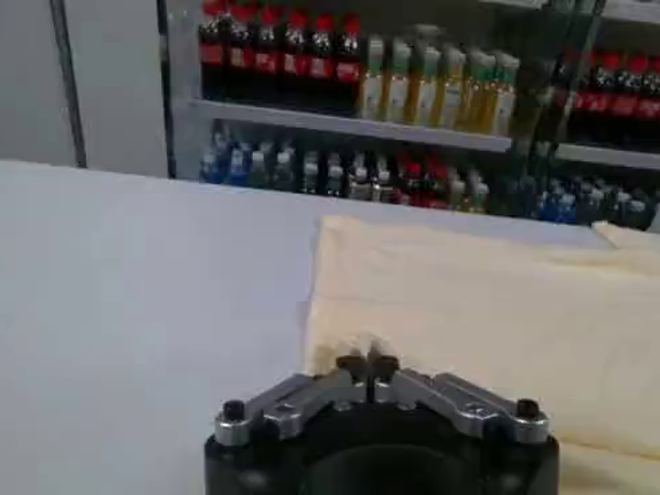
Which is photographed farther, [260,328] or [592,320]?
[592,320]

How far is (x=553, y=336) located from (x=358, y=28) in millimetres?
1081

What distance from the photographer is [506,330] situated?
33.1 cm

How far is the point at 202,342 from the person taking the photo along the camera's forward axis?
0.934 ft

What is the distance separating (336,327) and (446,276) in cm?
13.0

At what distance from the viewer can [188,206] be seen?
46.1 centimetres

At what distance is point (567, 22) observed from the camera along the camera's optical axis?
101.4cm

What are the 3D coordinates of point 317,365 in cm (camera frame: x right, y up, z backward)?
(-0.7, -7.4, -27.7)

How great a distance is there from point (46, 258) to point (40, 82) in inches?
73.36

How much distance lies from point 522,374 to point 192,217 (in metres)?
0.32

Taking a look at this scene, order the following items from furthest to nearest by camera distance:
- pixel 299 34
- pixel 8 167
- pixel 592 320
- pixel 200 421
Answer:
pixel 299 34 → pixel 8 167 → pixel 592 320 → pixel 200 421

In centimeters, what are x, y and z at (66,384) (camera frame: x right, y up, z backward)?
(-14.4, -7.5, -24.3)

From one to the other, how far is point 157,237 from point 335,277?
163 millimetres

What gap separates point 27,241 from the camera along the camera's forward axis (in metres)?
0.37

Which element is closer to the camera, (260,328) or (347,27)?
(260,328)

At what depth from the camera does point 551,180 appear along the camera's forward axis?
1411mm

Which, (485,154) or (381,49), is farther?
(485,154)

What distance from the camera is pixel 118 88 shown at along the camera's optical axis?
1807 millimetres

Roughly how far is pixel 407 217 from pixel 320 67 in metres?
0.81

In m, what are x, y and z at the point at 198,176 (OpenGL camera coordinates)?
(-0.384, 0.205, -1.305)

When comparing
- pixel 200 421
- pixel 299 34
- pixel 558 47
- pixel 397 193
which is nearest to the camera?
pixel 200 421

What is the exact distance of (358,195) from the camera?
1.30m

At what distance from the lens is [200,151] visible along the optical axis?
4.278ft
